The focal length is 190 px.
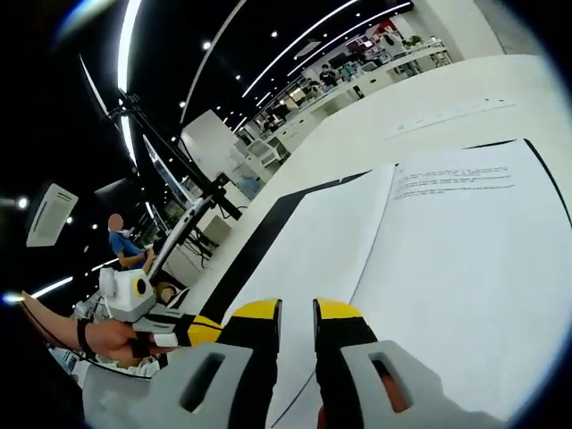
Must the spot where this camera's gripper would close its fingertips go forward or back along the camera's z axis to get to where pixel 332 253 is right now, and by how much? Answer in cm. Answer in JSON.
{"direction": "forward", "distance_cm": 6.3}

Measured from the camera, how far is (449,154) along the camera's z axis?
15.2cm

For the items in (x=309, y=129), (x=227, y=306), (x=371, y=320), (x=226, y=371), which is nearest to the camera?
(x=226, y=371)

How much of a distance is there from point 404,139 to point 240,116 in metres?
5.811

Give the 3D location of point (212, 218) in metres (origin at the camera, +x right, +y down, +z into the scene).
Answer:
(-0.835, -0.001, 1.840)

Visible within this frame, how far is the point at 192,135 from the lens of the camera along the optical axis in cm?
384.5

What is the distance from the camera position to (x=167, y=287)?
1229mm

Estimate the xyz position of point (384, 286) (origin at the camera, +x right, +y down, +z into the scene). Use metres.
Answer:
(0.067, 0.049, 0.119)

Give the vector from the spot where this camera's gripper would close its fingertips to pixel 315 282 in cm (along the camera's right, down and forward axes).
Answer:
(1.8, 0.0, 4.8)

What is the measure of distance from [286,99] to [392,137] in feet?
18.068

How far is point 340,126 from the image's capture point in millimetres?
591

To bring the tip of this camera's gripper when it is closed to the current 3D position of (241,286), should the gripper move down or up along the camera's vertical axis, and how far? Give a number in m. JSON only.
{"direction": "down", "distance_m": 0.045}

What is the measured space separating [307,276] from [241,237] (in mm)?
286

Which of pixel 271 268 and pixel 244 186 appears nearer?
pixel 271 268

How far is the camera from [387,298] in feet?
0.362

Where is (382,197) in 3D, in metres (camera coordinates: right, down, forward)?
(0.098, -0.023, 0.190)

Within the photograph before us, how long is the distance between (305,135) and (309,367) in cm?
266.7

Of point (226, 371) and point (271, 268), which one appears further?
point (271, 268)

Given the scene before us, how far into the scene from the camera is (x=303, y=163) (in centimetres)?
54.0

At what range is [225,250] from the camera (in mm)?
449

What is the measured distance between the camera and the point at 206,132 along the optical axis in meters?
4.011

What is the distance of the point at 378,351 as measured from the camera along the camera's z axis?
55mm

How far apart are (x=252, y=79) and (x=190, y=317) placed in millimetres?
5782

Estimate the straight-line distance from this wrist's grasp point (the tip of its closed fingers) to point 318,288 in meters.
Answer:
0.046

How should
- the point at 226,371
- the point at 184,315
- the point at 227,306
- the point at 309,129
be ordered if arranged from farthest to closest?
the point at 309,129, the point at 227,306, the point at 184,315, the point at 226,371

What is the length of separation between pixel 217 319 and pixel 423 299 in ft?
0.903

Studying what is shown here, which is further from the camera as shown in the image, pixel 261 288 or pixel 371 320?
pixel 261 288
